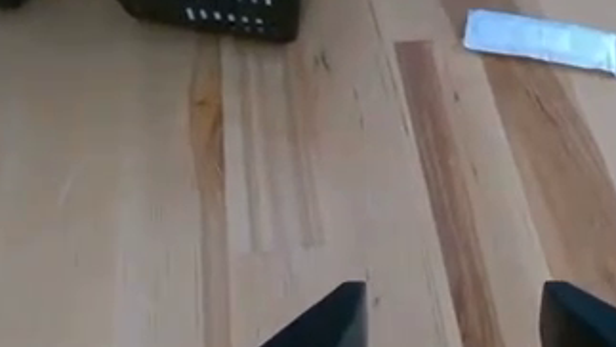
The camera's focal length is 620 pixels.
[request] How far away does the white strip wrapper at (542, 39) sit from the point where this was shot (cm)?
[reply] 32.3
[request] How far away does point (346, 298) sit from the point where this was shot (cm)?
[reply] 9.7
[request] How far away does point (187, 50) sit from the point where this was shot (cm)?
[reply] 32.6
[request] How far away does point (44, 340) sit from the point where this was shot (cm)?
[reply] 24.5
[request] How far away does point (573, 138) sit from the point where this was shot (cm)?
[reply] 28.6
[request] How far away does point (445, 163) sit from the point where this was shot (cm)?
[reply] 28.1
